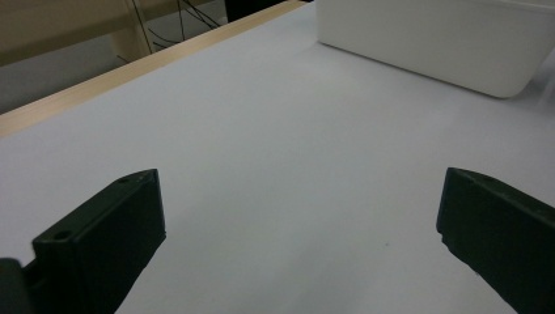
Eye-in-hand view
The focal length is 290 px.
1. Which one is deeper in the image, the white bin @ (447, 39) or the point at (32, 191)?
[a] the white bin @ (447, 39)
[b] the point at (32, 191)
a
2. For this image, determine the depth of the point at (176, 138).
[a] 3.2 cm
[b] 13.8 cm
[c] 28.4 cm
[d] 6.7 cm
c
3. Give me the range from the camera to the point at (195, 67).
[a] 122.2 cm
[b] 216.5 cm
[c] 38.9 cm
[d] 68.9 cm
c
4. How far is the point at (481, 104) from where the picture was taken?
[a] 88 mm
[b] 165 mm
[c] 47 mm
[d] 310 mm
d
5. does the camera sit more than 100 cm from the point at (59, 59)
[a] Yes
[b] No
a
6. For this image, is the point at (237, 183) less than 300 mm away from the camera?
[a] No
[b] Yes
b
